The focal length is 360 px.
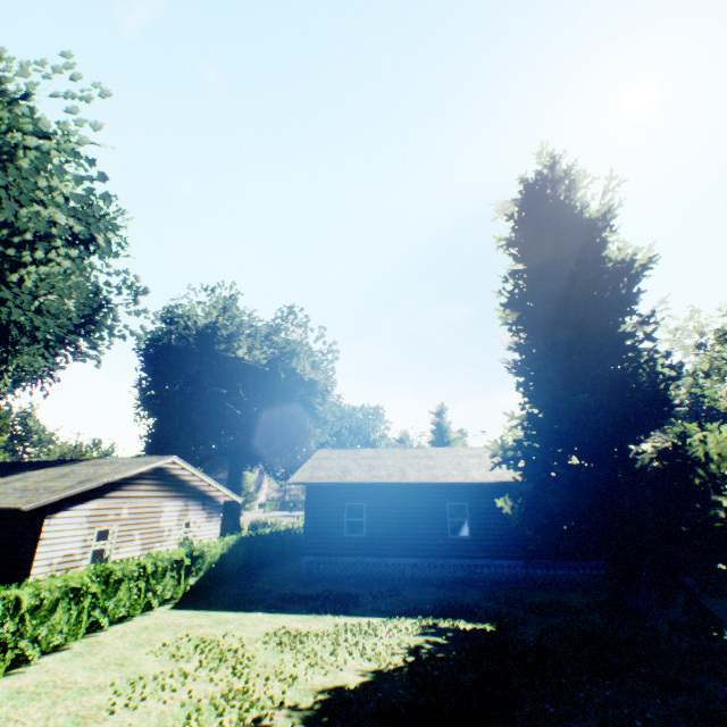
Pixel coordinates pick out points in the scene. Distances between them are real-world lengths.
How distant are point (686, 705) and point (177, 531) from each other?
20.4m

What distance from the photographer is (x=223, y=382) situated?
97.6ft

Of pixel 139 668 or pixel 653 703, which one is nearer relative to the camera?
pixel 653 703

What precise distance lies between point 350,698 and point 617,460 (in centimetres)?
1199

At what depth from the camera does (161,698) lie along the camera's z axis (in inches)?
296

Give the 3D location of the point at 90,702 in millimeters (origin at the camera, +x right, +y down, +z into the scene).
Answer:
(-5557, 6898, 7395)

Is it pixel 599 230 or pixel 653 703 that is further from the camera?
pixel 599 230

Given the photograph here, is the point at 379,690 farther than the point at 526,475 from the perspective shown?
No

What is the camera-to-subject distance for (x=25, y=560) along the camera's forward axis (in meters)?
13.2

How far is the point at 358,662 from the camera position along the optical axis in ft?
29.9

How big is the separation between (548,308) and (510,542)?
1090 centimetres

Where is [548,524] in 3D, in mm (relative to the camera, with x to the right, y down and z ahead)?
(7070, 6156, 13922)

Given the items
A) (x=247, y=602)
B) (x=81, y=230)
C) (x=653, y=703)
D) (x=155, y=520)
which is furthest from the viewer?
(x=155, y=520)

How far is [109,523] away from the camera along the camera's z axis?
15844 millimetres

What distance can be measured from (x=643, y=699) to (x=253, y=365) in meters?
28.0

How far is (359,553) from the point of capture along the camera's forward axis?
57.5 ft

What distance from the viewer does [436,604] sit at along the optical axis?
13.8 meters

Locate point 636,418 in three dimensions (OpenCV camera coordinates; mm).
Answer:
(10346, 2086, 13766)

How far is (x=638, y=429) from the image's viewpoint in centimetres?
1409

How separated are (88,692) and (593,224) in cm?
2154

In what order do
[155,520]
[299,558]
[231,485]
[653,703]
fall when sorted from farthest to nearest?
[231,485] → [299,558] → [155,520] → [653,703]

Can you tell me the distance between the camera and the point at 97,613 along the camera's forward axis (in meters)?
11.0

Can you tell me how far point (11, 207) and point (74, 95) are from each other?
3.61 meters
